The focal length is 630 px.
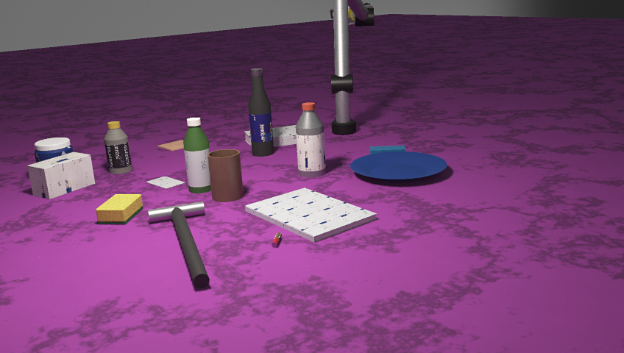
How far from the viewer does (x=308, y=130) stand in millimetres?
1453

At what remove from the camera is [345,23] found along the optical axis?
1.839m

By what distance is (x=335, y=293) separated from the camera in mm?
937

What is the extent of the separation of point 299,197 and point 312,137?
19.4 cm

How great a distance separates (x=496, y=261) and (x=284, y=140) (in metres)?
0.892

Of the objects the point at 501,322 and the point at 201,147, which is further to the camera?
the point at 201,147

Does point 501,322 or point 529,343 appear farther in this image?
point 501,322

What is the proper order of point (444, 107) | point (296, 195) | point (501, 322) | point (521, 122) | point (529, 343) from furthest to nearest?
point (444, 107), point (521, 122), point (296, 195), point (501, 322), point (529, 343)

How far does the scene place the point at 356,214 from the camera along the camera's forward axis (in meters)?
1.210

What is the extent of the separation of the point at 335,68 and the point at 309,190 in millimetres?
605

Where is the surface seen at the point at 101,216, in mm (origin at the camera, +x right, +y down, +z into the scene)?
(-422, 80, 1254)

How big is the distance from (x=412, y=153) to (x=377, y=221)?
41.6 centimetres

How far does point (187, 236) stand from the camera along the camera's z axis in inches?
43.76

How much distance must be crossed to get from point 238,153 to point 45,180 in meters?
0.453

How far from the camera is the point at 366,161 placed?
5.052ft

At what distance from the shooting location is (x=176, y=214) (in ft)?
4.016

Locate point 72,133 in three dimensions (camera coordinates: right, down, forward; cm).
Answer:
(-79.7, -14.3, 208.2)

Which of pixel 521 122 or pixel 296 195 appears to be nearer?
pixel 296 195

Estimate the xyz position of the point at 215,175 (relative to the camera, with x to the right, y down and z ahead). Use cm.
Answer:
(-20.7, -0.2, 133.8)

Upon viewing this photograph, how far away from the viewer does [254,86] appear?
1.645m

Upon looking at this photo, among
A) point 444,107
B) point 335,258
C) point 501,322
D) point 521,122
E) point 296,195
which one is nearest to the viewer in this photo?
point 501,322

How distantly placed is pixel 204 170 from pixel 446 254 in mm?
607

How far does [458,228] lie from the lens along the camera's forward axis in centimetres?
114.8
